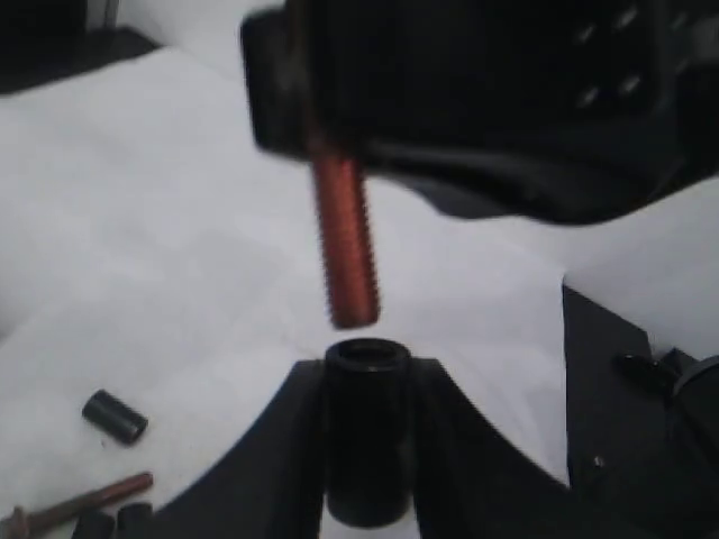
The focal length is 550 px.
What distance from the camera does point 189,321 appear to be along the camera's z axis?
430 mm

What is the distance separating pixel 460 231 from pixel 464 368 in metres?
0.252

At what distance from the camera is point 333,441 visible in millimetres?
103

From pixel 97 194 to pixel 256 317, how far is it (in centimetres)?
18.5

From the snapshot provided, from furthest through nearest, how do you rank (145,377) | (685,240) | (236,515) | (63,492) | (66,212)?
(685,240), (66,212), (145,377), (63,492), (236,515)

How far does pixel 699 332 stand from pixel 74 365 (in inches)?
26.28

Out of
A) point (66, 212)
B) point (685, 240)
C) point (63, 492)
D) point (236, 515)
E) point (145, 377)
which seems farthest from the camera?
point (685, 240)

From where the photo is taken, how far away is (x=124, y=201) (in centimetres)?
50.8

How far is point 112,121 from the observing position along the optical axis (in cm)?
60.2

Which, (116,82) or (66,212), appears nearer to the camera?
(66,212)

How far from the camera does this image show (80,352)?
0.370m

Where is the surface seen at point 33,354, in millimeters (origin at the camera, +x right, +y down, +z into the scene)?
(-208, 69, 356)

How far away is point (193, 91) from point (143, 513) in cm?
56.4

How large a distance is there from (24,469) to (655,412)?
0.579 metres

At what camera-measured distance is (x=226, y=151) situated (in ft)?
2.145

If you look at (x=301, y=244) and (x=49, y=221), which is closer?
(x=49, y=221)

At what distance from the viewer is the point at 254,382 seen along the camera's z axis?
411mm

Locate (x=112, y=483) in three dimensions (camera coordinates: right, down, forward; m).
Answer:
(-0.139, 0.134, 0.315)

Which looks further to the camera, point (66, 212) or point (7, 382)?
point (66, 212)

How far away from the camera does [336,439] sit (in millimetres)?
103

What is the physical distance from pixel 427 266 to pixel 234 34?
1.181 feet

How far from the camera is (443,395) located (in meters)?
0.097

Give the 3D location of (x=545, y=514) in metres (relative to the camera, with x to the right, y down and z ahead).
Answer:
(0.021, 0.031, 0.064)
